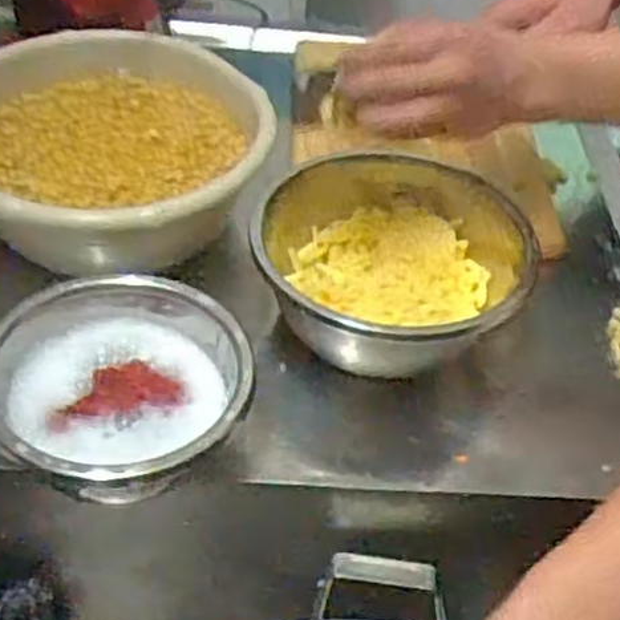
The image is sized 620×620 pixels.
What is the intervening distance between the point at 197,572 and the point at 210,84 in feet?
1.422

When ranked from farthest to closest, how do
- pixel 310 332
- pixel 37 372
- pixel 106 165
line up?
pixel 106 165 → pixel 310 332 → pixel 37 372

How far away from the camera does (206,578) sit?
0.704 meters

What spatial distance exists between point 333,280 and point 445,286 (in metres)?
0.092

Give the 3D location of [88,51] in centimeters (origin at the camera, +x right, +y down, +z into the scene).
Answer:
(-19.9, -23.1, 77.9)

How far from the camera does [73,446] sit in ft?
1.827

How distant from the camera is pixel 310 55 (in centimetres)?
101.7

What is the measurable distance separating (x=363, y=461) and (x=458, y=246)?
0.695 feet

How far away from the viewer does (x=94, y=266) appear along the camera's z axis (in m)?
0.716

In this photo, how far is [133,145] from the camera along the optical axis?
742 mm

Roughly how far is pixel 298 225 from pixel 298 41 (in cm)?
37.2

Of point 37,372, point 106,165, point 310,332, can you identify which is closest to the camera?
point 37,372

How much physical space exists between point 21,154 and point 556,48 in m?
0.428

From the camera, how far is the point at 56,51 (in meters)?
0.771

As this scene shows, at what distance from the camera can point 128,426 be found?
574 millimetres

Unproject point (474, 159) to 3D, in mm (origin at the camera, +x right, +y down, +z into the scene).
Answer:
(164, -149, 867)

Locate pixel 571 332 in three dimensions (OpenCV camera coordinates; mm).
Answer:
(226, 20, 748)

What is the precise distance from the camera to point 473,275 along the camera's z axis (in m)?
0.711

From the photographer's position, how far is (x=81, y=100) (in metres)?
0.779

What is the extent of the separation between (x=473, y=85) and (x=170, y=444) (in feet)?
1.056

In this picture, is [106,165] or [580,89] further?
[106,165]

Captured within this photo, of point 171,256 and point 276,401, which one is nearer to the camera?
point 276,401

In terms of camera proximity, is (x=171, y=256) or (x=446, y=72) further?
(x=171, y=256)
